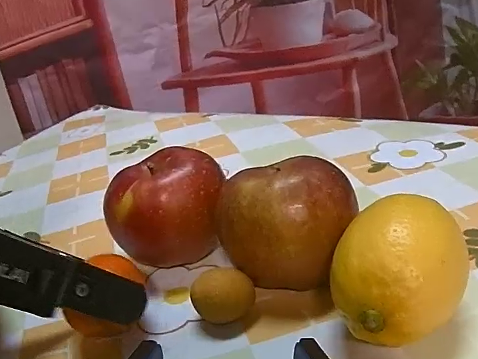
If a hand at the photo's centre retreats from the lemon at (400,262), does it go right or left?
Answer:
left
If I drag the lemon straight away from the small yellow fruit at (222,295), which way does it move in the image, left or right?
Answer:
right
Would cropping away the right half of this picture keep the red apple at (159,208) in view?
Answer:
yes
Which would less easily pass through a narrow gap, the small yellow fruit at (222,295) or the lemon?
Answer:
the lemon
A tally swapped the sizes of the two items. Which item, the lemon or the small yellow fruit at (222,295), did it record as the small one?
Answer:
the lemon
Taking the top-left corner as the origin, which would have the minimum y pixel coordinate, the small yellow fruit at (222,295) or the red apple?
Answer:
the red apple
